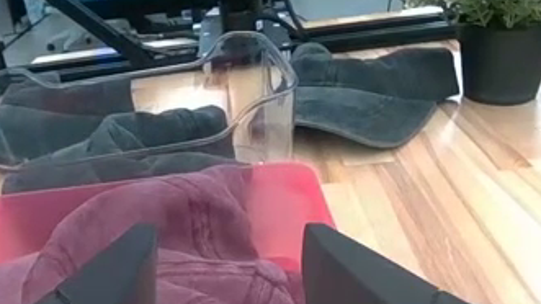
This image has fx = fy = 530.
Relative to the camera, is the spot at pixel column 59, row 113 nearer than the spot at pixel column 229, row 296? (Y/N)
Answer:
N
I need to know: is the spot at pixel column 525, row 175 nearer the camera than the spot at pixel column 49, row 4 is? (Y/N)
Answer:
Y
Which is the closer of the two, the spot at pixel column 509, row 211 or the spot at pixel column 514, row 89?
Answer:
The spot at pixel column 509, row 211, by the look of it.
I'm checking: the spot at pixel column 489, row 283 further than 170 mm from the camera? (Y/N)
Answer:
Y
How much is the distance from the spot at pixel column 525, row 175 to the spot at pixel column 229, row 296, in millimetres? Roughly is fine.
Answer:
~297 mm
